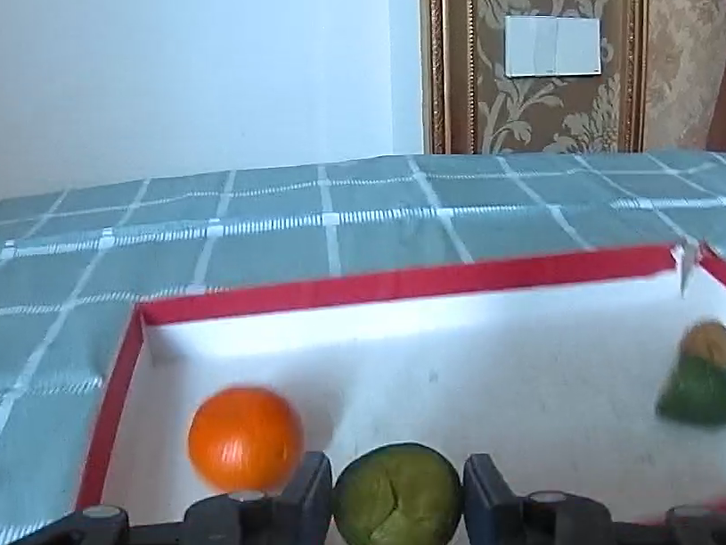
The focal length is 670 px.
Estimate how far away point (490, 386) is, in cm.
30.6
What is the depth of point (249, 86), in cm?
84.6
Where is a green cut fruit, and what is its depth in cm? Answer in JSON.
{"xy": [702, 394], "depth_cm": 26.2}
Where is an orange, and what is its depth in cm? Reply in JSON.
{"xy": [247, 434], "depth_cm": 22.6}
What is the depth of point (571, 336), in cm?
34.4
